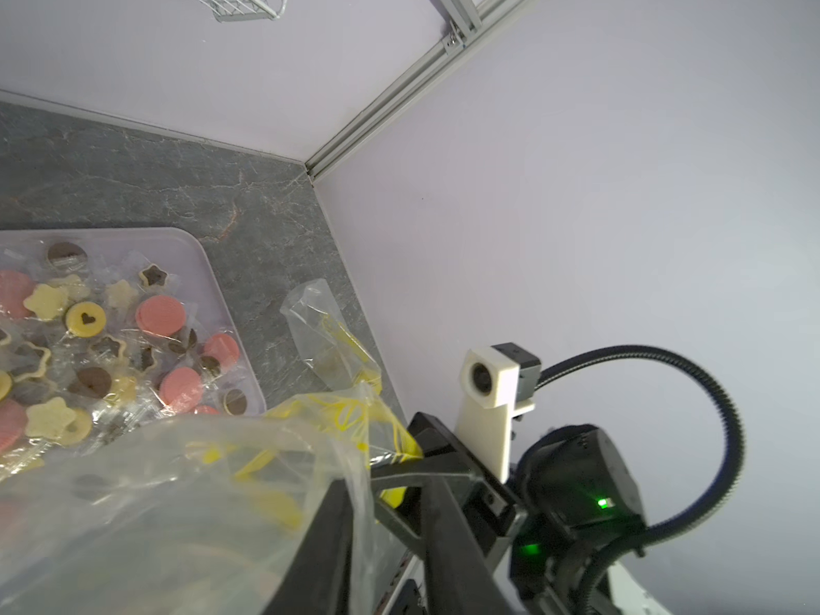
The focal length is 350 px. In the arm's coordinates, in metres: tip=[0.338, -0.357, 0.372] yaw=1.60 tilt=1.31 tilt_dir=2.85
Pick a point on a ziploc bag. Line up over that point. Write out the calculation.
Ziploc bag: at (312, 328)
Spot straight below the gripper: (39, 567)
Error right in the image ≈ 0.180 m
Error up in the image ≈ 0.276 m
Image right, in the arm's axes = (cos(yaw), sin(yaw)) = (cos(1.60), sin(1.60)) = (-0.029, 1.000)
Image up, in the arm's axes = (-sin(yaw), cos(yaw)) = (-1.000, -0.029)
Move = error right × image right + error up × image up = 0.180 × (-0.029, 1.000) + 0.276 × (-1.000, -0.029) = (-0.281, 0.172) m
New position = tip + move = (0.338, -0.357) + (-0.281, 0.172) = (0.057, -0.185) m
Distance to move = √((-0.281)² + 0.172²) = 0.329 m
Lined up already (within 0.02 m)? 0.329 ≥ 0.02, so no
